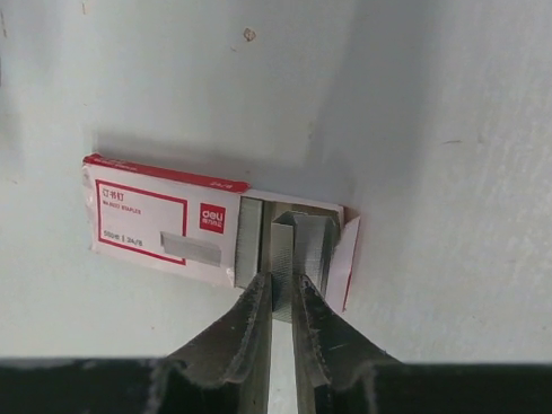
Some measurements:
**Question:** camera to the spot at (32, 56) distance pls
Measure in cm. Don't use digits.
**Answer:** eighteen centimetres

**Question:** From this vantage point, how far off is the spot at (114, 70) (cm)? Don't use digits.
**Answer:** sixteen centimetres

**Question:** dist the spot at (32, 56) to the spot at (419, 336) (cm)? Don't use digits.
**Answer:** eighteen centimetres

